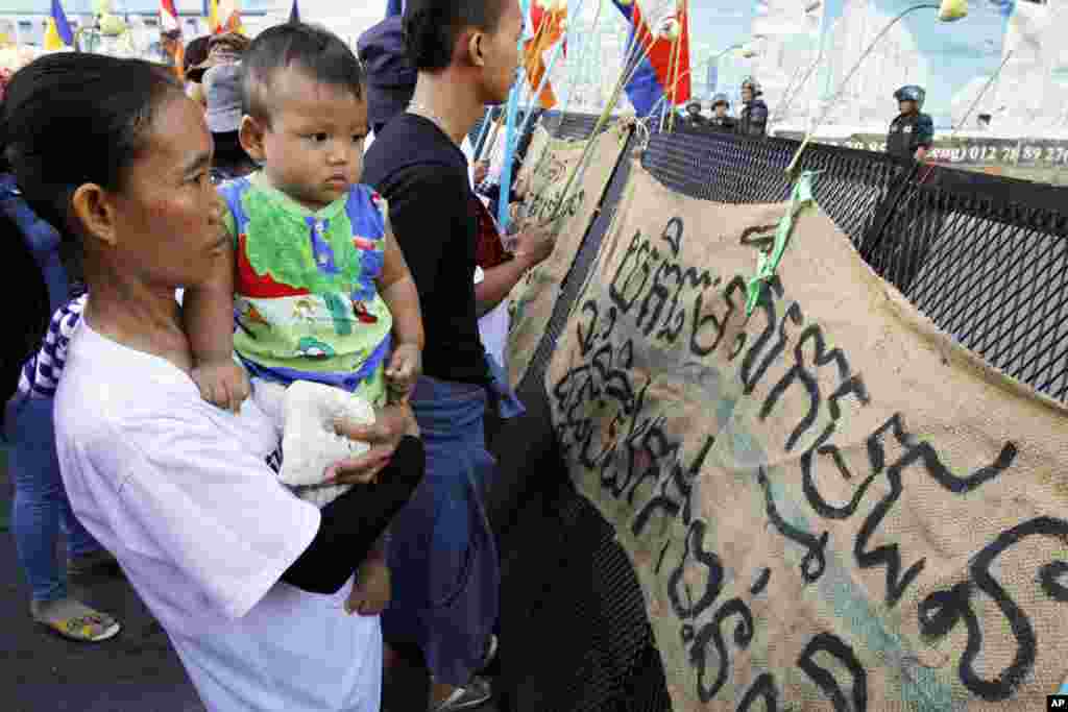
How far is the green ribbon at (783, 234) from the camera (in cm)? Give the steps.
Edges: (814, 170), (746, 313)
Real span ~ 32.9 cm
Apparent span = sqrt((814 - 746)**2 + (313 - 170)**2) = 158 px
Focal length ~ 800 px
Distance from the camera = focal length * real span / apparent span = 800 * 32.9 / 158 = 166.6 cm
